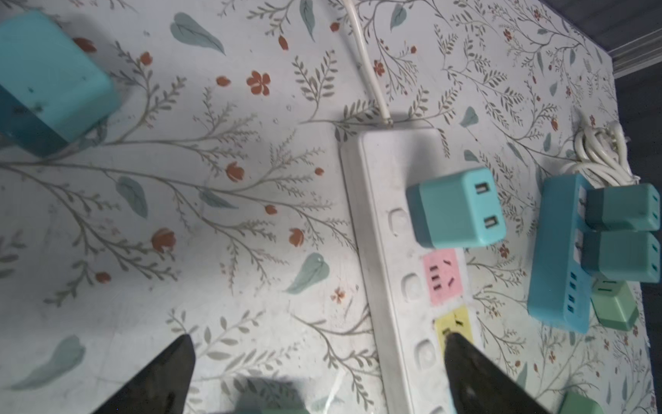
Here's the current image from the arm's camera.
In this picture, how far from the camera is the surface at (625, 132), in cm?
51.8 cm.
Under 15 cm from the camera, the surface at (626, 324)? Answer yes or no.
No.
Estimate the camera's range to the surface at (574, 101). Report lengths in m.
0.390 m.
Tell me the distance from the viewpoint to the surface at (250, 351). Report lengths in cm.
15.4 cm.
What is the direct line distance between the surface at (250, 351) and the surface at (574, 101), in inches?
20.3 in.
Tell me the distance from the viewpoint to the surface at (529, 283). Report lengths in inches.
11.5 in.
